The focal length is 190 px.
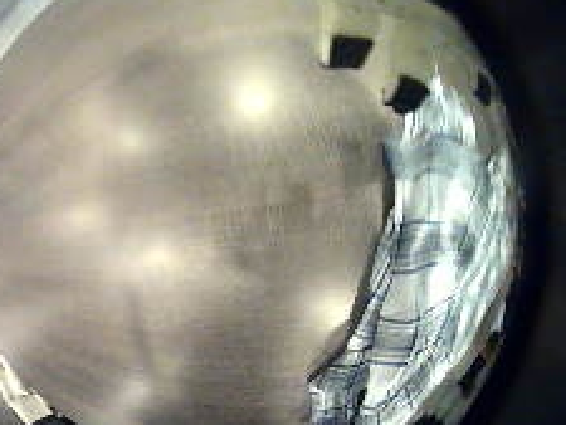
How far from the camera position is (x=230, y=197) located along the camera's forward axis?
0.423 feet

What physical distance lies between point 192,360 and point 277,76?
0.817ft

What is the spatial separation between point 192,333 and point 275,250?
9.6 cm

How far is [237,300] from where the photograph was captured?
13.1 cm

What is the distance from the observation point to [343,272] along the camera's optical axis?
0.470ft

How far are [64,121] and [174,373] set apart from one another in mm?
305

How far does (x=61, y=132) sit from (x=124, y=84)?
0.324 feet

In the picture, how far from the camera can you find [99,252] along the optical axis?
109mm

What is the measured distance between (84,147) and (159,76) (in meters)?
0.103

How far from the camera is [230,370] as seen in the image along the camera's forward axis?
0.131 meters

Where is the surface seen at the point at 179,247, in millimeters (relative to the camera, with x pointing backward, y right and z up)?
(-123, -73, -27)

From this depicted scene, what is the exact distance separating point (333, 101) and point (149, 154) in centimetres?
15.0

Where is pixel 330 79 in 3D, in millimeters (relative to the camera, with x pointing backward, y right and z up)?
(-144, 49, 104)

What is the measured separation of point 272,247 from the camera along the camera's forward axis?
5.28 inches

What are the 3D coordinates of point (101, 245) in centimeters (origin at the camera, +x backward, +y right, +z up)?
(-10.9, -15.2, -3.0)

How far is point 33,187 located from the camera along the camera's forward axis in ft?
0.284

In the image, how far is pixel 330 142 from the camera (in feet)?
0.463

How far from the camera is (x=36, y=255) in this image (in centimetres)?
8.7

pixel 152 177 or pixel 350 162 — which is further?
pixel 350 162
